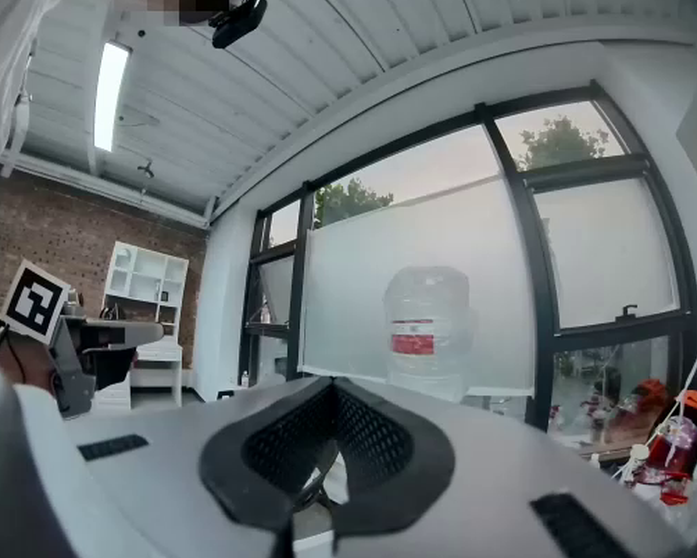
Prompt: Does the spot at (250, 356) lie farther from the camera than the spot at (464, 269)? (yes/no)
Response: yes

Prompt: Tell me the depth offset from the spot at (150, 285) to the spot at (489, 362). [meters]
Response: My estimate is -1.2 m.

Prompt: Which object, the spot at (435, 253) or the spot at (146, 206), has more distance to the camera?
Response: Probably the spot at (146, 206).

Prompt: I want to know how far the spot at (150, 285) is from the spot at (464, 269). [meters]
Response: Just about 3.4 m.

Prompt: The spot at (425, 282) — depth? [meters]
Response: 0.6 m or so.

